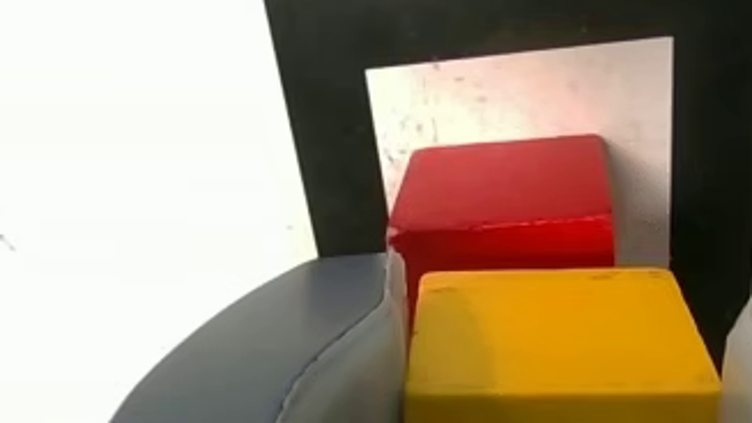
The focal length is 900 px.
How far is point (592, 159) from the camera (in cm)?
17.6
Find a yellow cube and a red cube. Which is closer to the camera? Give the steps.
Yellow cube: pixel (559, 389), depth ≈ 11.0 cm
Red cube: pixel (497, 205), depth ≈ 16.4 cm
Comparison: 11.0 < 16.4
Closer: yellow cube
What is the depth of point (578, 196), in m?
0.16
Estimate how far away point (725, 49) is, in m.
0.17
